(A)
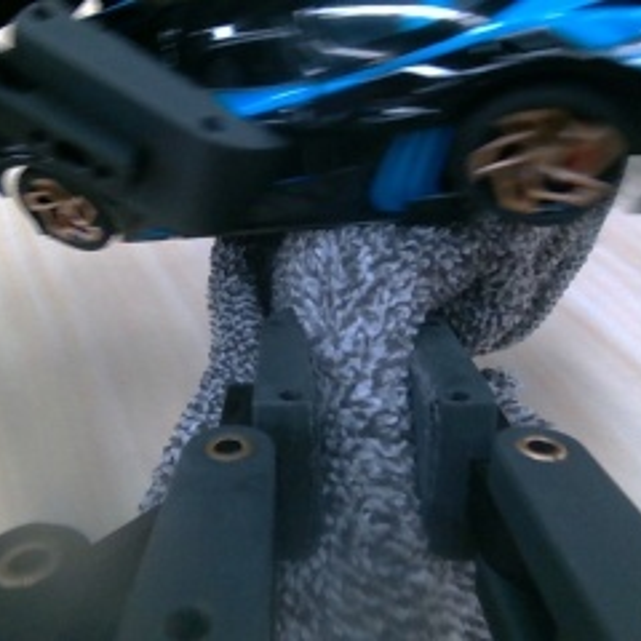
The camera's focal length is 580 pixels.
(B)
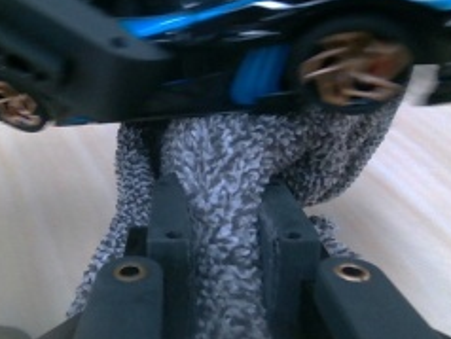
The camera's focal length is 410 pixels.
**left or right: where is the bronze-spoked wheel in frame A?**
Right.

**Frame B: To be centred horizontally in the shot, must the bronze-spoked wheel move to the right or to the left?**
Left.

